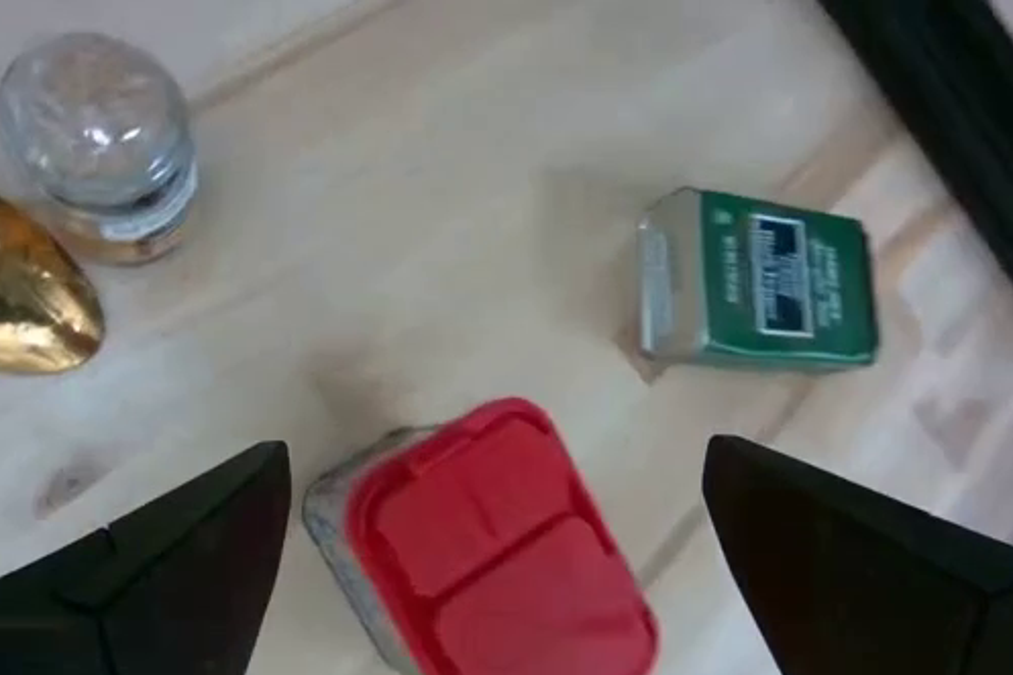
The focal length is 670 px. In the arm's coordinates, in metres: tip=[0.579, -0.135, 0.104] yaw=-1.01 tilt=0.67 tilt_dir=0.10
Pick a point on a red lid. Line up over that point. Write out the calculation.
Red lid: at (484, 547)
Where the gripper would land: (471, 483)
Offset right in the image ≈ 0.002 m
Offset up in the image ≈ -0.012 m
Image right, in the arm's axes = (cos(yaw), sin(yaw)) = (cos(-1.01), sin(-1.01)) = (0.532, -0.847)
Image up, in the arm's axes = (-sin(yaw), cos(yaw)) = (0.847, 0.532)
Move = offset right × image right + offset up × image up = 0.002 × (0.532, -0.847) + (-0.012) × (0.847, 0.532) = (-0.009, -0.008) m
Target = tip + move = (0.579, -0.135) + (-0.009, -0.008) = (0.570, -0.143) m
Distance to move = √((-0.009)² + (-0.008)²) = 0.012 m
Already lined up (within 0.02 m)? 0.012 < 0.02, so yes
